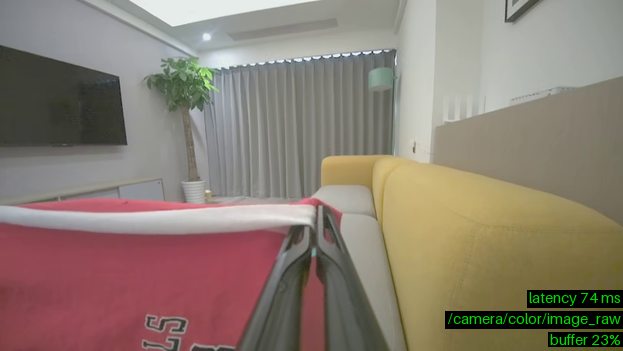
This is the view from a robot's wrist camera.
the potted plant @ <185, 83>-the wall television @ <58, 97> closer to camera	The wall television.
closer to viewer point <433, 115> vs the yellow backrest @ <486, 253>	The yellow backrest @ <486, 253>.
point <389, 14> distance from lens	2.88 m.
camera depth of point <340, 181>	2.79 m.
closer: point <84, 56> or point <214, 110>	Point <84, 56>.
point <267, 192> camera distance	3.97 m.
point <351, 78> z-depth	3.45 m.
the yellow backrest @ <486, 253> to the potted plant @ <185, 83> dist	3.60 m.
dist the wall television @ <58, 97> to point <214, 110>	2.18 m.
